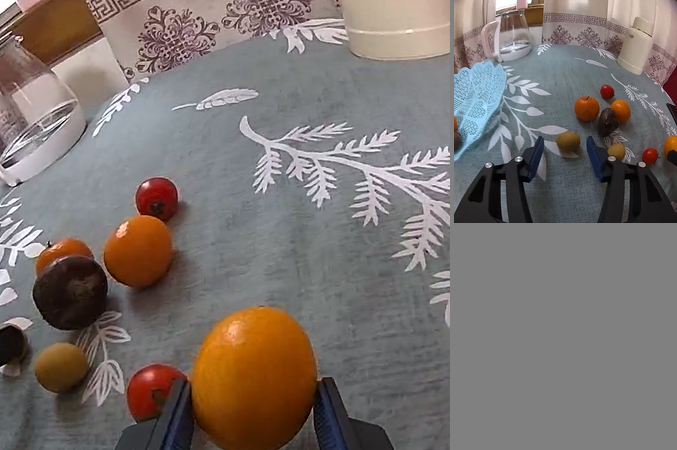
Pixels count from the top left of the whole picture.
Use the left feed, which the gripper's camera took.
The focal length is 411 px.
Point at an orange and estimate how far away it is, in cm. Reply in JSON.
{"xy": [253, 380], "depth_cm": 10.4}
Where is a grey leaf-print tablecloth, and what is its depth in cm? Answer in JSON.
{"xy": [390, 312], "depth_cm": 15.5}
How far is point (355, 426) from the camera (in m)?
0.094
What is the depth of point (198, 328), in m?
0.188
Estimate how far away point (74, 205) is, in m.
0.337
